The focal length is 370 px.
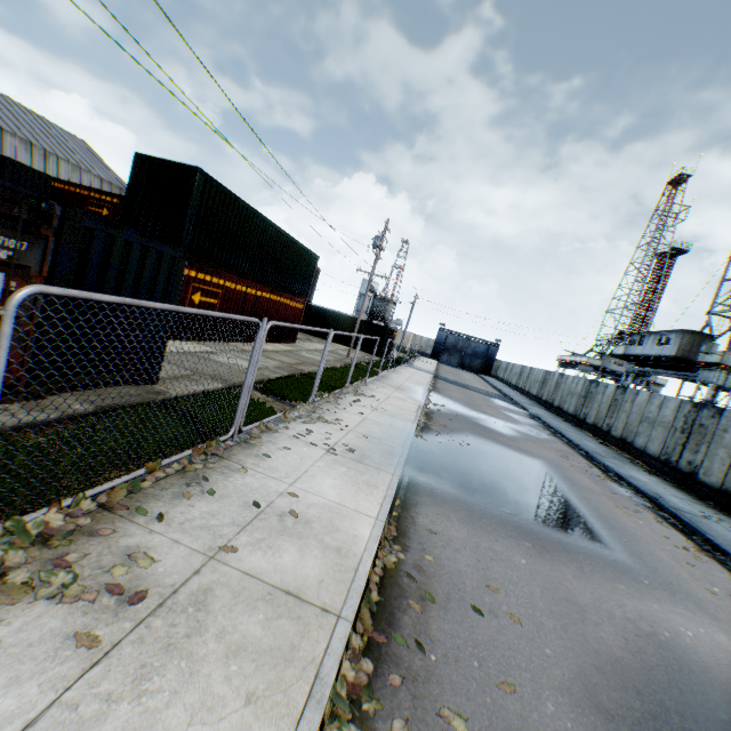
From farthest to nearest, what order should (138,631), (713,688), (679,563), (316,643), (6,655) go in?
(679,563), (713,688), (316,643), (138,631), (6,655)

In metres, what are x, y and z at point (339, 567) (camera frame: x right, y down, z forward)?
(-0.28, 2.19, 3.96)

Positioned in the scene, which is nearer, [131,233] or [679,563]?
[131,233]

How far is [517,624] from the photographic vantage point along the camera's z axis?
4.21 m

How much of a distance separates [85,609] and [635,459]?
2158 centimetres

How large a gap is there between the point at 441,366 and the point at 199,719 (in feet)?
187

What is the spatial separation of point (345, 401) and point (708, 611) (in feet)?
29.9

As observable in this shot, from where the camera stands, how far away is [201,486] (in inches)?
186

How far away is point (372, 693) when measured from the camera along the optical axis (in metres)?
2.91

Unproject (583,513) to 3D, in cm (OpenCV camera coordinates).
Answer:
(514, 350, 864)

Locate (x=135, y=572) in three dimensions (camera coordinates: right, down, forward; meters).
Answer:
(-1.97, 1.77, 3.13)

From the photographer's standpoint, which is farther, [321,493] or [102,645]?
[321,493]

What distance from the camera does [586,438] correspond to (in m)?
21.0

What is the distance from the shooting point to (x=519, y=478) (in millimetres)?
9953

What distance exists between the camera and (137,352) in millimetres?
7344

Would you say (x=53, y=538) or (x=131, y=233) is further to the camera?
(x=131, y=233)

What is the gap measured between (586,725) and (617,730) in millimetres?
315

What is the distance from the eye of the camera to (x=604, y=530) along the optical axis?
796cm

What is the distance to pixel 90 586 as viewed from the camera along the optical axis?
113 inches

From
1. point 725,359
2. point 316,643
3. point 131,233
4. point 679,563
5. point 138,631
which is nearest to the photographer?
point 138,631

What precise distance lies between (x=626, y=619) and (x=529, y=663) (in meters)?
2.27

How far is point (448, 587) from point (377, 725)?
6.65 ft

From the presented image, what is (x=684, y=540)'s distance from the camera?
8.85 meters
